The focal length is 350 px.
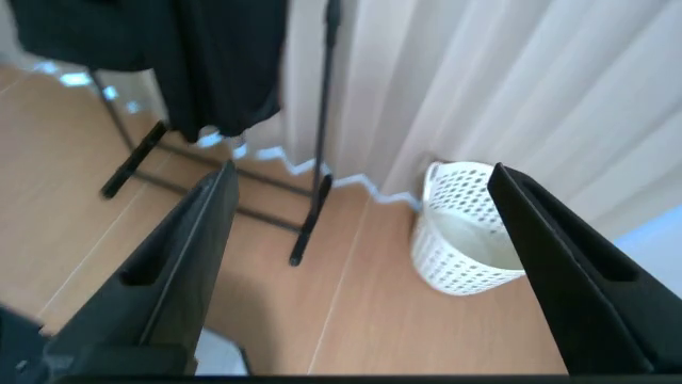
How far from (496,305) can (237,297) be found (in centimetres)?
85.4

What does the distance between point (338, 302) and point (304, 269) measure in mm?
156

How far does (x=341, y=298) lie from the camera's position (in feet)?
3.657

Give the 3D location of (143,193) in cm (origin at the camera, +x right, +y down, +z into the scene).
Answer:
(-71.0, 0.2, 122.2)

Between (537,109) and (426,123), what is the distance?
11.62 inches

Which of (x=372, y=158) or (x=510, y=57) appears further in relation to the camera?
(x=372, y=158)

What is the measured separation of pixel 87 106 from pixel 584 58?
5.580 feet

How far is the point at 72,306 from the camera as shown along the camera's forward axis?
100.1cm

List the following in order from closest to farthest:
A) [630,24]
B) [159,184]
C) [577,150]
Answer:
1. [630,24]
2. [577,150]
3. [159,184]

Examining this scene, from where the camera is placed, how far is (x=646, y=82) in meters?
0.725

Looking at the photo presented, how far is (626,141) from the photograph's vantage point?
2.795ft

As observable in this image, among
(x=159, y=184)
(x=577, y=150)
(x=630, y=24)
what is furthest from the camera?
(x=159, y=184)

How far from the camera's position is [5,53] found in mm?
1324

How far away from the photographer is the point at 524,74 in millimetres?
809

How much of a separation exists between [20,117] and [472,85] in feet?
5.434

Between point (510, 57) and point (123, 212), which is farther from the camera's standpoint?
point (123, 212)

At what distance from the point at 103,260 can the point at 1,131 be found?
725 millimetres

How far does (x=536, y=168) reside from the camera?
1.037 meters

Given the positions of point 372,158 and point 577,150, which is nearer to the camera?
point 577,150

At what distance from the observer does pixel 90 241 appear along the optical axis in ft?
3.633

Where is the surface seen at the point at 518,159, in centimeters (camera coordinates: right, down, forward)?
(53.4, -10.1, 103.4)

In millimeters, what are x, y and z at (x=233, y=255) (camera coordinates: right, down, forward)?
(-359, 209, 1149)

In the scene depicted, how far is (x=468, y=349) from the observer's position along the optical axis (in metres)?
1.071
